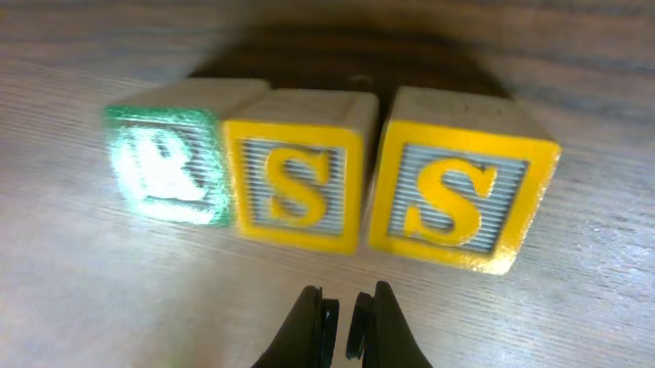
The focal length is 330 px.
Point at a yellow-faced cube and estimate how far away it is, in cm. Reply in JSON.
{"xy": [467, 159], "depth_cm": 6.0}
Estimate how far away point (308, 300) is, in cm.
7.4
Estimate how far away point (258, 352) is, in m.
0.16
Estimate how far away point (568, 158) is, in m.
0.08
